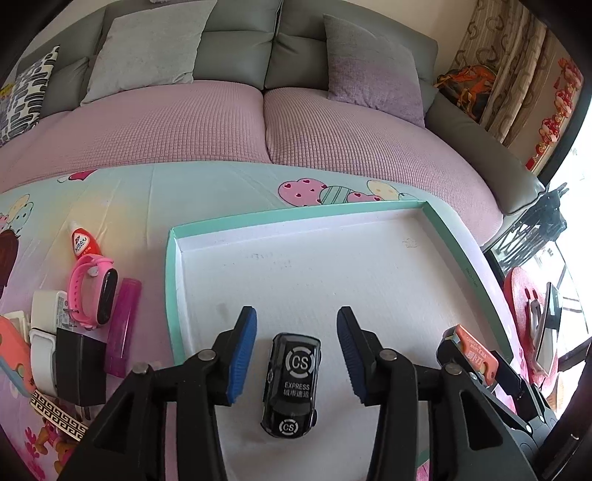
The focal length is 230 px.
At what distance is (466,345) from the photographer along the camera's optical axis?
0.443 ft

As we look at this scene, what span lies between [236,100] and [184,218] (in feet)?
1.389

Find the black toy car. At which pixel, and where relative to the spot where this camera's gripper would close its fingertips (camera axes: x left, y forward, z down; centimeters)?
(291, 385), offset (0.2, -2.1, 3.6)

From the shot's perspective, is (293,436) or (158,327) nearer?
(293,436)

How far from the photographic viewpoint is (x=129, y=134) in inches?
10.82

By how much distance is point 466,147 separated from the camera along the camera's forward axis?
624 millimetres

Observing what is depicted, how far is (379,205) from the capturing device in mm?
228

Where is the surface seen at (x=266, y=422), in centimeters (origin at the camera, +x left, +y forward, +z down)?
(1.5, 9.8, 9.0)

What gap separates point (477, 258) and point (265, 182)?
32.7 cm

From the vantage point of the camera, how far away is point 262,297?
0.562 ft

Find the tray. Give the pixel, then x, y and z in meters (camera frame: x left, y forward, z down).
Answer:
(170, 281), at (0.084, 0.138, 0.018)

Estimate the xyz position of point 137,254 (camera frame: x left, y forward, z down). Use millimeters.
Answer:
(140, 167, 0)

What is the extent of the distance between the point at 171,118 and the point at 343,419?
1.620 feet

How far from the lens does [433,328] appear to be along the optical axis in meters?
0.183

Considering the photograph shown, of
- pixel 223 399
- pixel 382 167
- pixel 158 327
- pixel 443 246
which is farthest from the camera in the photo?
pixel 382 167

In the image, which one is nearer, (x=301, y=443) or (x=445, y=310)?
(x=301, y=443)

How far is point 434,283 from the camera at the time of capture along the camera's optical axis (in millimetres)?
215

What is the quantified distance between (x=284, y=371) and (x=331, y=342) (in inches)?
2.28

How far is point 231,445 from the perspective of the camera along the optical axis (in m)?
0.106
